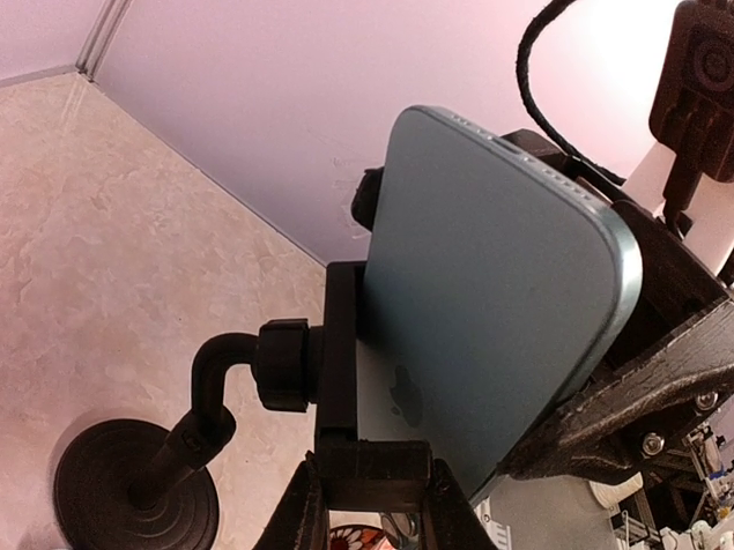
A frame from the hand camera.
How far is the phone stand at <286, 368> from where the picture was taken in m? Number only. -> 0.105
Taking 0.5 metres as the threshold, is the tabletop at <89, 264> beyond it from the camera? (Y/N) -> N
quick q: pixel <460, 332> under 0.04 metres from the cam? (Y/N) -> N
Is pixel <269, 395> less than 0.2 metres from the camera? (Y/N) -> Y
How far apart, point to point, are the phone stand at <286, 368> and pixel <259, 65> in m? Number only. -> 0.523
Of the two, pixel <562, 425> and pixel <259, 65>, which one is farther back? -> pixel <259, 65>
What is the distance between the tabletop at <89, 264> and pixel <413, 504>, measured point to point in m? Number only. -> 0.343
